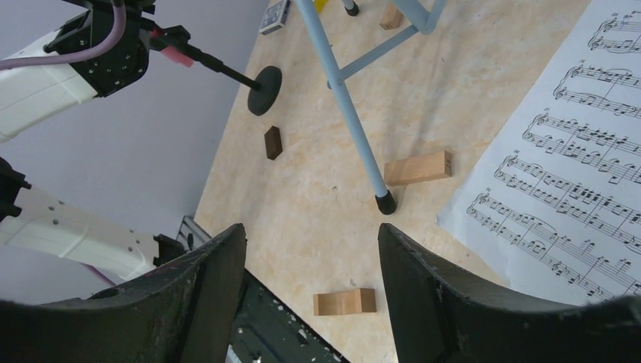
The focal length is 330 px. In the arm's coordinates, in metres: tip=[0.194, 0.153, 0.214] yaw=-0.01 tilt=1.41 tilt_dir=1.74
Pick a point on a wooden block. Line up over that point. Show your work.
Wooden block: pixel (423, 168)
Spot straight below the gripper: (492, 281)
Offset right in the image ≈ -0.038 m
Offset up in the image ≈ 0.119 m
Image right, in the arm's axes = (cos(yaw), sin(yaw)) = (cos(-0.01), sin(-0.01)) = (1.000, -0.010)
Image up, in the arm's axes = (-sin(yaw), cos(yaw)) = (0.010, 1.000)
Move = offset right × image right + offset up × image up = -0.038 × (1.000, -0.010) + 0.119 × (0.010, 1.000) = (-0.037, 0.119) m
Goal = tip + move = (0.194, 0.153) + (-0.037, 0.119) = (0.157, 0.272) m
Distance to move = √((-0.037)² + 0.119²) = 0.125 m
Lined up before moving (within 0.02 m)? 0.125 ≥ 0.02, so no
